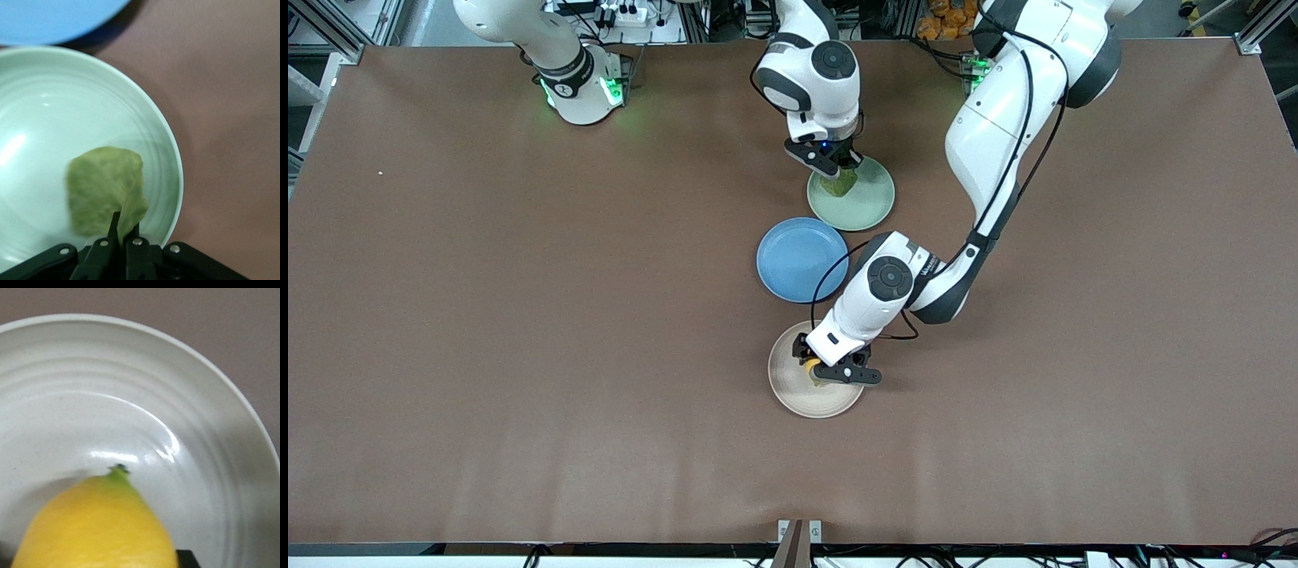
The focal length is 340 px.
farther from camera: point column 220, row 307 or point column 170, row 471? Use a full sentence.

Between point column 220, row 307 and point column 170, row 471, the one lying at greater depth is point column 220, row 307.

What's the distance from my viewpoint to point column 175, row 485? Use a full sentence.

In camera coordinates, point column 175, row 485 has a depth of 0.173 m.

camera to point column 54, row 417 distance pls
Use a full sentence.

In camera coordinates, point column 54, row 417 has a depth of 0.155 m.

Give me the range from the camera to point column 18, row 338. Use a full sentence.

The camera's distance to point column 18, row 338 comes out to 0.137 m.

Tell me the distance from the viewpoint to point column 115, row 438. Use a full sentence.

Looking through the camera, point column 115, row 438 is about 0.165 m away.

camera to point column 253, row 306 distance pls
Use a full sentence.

The camera's distance to point column 253, row 306 comes out to 0.210 m.

